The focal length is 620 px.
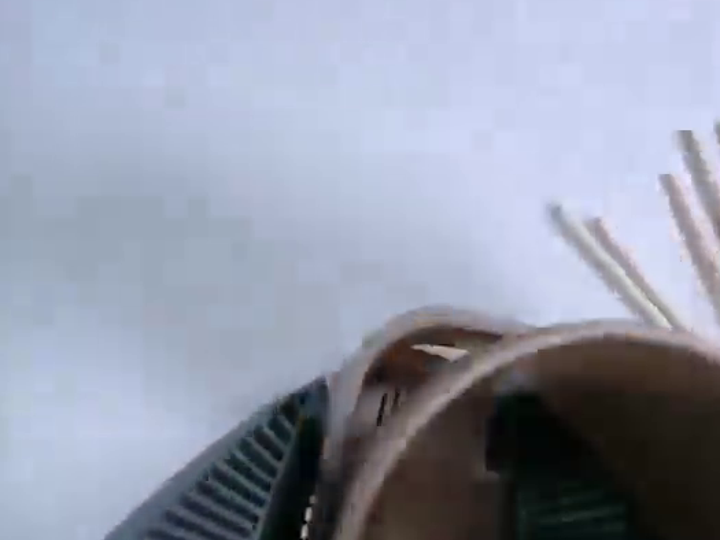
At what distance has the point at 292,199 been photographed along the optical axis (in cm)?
27.4

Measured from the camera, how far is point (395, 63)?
0.950ft

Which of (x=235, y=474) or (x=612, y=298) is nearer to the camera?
(x=235, y=474)

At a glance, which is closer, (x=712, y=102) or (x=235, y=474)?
(x=235, y=474)

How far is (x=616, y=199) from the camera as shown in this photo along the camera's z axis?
0.284 metres

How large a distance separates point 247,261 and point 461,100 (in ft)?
0.403

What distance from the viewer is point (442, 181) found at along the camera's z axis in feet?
0.921

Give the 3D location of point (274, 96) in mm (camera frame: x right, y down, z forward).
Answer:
(-38, -78, 282)

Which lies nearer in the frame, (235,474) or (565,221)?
(235,474)

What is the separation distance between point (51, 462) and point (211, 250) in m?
0.106

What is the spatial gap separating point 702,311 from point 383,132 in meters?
0.164

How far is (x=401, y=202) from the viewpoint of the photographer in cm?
27.7

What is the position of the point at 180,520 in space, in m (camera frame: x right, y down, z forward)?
(-0.026, 0.036, 0.089)

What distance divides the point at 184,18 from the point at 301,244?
0.118 meters

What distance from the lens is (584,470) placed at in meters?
0.100

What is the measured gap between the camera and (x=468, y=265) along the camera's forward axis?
27.4 centimetres

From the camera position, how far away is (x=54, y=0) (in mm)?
284

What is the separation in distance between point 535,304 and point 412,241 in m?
0.061

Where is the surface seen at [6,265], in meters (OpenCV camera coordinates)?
(-0.147, -0.002, 0.259)

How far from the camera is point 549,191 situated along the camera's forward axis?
28.3 centimetres

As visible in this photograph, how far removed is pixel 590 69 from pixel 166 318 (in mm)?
224
